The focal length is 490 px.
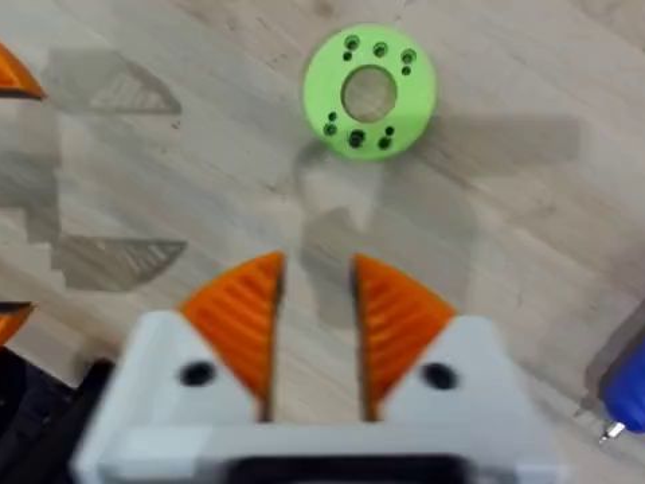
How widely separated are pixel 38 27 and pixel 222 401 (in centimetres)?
35.7

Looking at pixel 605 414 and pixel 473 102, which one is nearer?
pixel 473 102

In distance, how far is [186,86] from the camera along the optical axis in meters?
0.351

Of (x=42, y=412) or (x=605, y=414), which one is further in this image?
(x=42, y=412)

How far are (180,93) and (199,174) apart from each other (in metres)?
0.059

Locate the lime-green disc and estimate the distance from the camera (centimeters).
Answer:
(370, 96), 34.4 centimeters

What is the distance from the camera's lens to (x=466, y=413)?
106 mm

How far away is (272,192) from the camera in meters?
0.366

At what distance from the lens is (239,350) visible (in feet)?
0.421

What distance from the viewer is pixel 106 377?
0.388 m

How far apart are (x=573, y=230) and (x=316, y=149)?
19.4 cm

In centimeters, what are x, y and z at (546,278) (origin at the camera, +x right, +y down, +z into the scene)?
(16.5, 2.7, 37.0)

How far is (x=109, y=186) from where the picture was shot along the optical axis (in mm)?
372

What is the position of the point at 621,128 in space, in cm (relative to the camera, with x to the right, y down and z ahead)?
(20.4, -7.8, 34.3)

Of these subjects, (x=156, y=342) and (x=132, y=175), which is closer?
(x=156, y=342)

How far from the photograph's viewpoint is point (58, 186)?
374 mm

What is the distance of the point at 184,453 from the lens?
0.095 metres

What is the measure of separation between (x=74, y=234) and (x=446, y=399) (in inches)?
14.02
